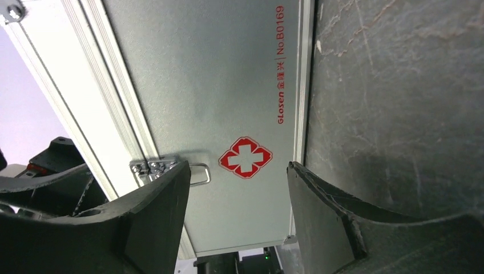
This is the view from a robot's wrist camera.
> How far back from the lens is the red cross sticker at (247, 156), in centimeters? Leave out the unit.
18.4
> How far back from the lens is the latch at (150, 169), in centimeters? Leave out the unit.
18.0
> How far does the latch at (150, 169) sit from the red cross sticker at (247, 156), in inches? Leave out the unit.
2.8
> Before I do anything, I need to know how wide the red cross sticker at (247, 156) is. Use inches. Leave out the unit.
1.2
